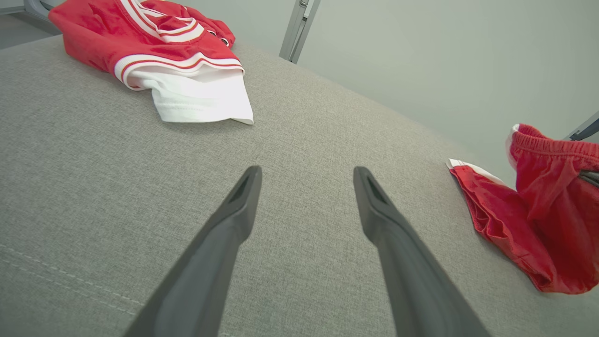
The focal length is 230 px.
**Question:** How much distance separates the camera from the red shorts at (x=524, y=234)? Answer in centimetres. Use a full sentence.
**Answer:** In camera coordinates, the red shorts at (x=524, y=234) have a depth of 24.5 cm.

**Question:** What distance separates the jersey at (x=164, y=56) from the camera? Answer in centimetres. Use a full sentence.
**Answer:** Judging by eye, the jersey at (x=164, y=56) is 23.4 cm from the camera.

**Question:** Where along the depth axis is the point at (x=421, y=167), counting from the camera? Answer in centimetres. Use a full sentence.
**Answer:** From the viewpoint of this photo, the point at (x=421, y=167) is 30.8 cm away.

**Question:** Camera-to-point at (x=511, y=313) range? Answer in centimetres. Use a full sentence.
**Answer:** Looking through the camera, the point at (x=511, y=313) is about 20.8 cm away.

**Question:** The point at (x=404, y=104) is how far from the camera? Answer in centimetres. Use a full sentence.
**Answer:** The point at (x=404, y=104) sits 74.9 cm from the camera.

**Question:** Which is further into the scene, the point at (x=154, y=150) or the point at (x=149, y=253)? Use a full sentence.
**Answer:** Of the two, the point at (x=154, y=150) and the point at (x=149, y=253), the farther is the point at (x=154, y=150).

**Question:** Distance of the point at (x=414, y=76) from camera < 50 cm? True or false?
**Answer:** false

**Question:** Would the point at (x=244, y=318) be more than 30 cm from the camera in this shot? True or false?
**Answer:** false

